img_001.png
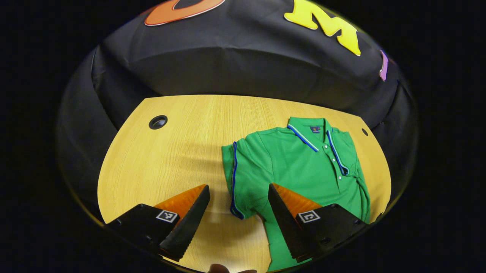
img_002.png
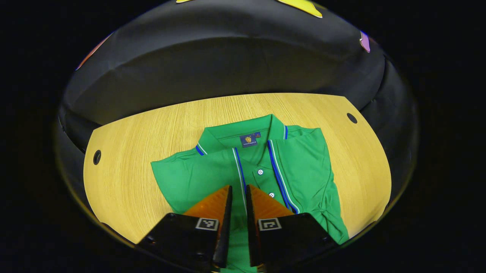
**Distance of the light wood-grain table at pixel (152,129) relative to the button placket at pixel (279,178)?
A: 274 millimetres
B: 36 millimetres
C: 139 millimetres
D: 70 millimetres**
A

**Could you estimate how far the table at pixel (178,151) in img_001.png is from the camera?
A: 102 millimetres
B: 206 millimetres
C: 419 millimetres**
B

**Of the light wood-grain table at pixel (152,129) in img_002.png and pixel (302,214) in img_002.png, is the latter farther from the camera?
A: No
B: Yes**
A

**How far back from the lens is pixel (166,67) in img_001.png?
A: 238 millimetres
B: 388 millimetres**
A

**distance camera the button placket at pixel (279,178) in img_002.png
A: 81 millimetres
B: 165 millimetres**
B

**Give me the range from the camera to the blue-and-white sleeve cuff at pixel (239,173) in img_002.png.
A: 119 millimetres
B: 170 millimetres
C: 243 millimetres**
B

